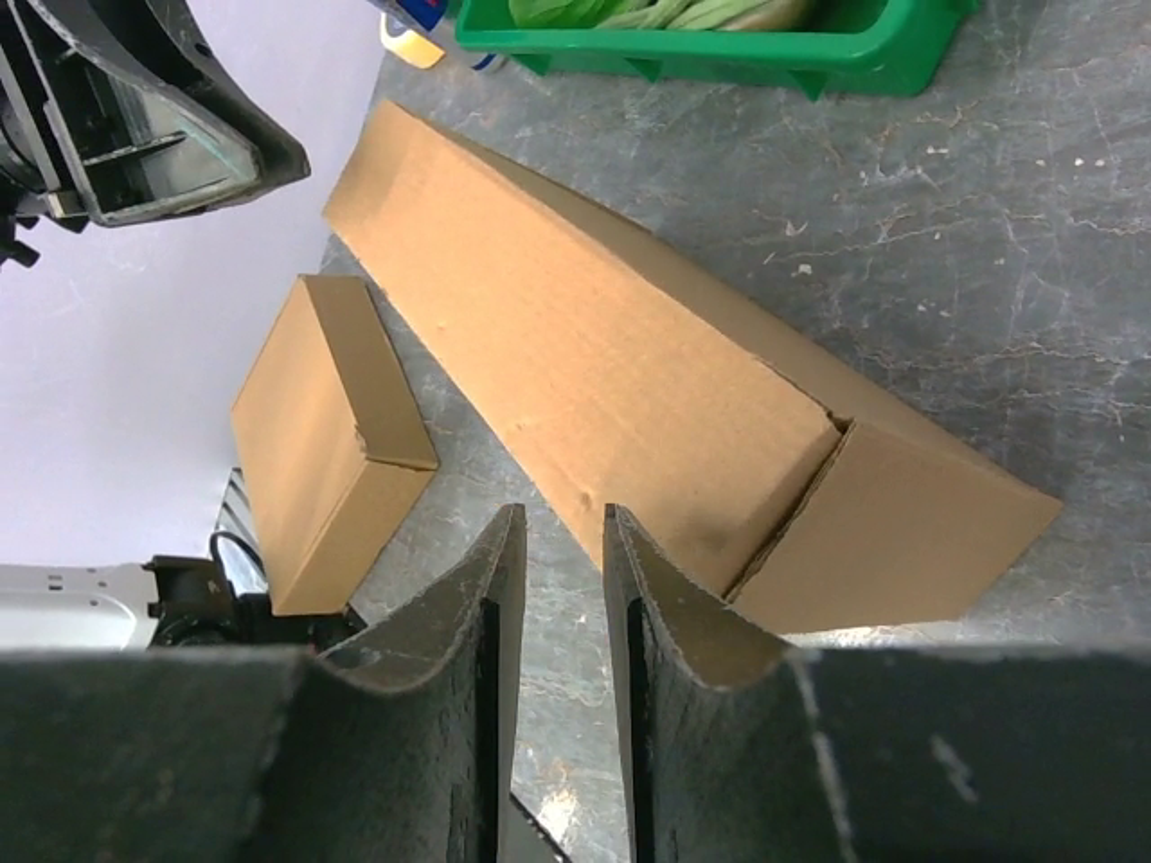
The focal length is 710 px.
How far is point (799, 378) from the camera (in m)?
0.158
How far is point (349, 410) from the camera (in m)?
0.546
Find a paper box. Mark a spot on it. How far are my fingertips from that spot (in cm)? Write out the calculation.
Where the fingertips would meet: pixel (561, 518), depth ≈ 14.9 cm
Paper box: pixel (641, 387), depth ≈ 17.2 cm
Ahead = object depth − fingertip depth = 17.2 − 14.9 = 2.3 cm
Right of the fingertips ≈ 1.9 cm
Down from the fingertips ≈ -2.9 cm
Straight-line distance = √(ahead² + right² + down²) = √(2.3² + 1.9² + (-2.9)²) = 4.2 cm
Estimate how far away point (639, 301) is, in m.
0.178
